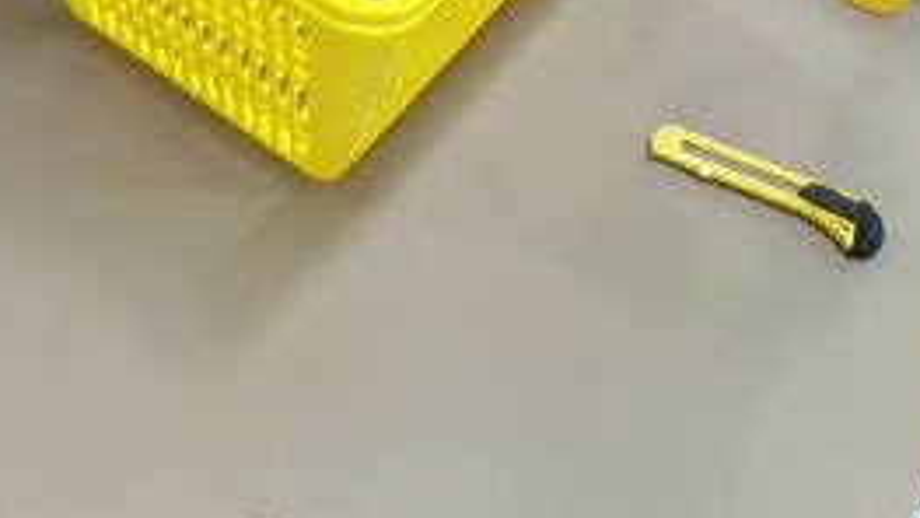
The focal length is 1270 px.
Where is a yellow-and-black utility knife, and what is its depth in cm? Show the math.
Location: (837, 215)
Endpoints: (660, 130), (882, 241)
Apparent size = sqrt((882 - 660)^2 + (241 - 130)^2) = 248 px
Actual size: about 14.3 cm
Depth = focal length * actual size / apparent size = 1270 * 14.3 / 248 = 73.2 cm
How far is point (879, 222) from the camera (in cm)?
69.3
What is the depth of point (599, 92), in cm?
72.4
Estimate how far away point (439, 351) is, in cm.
62.8
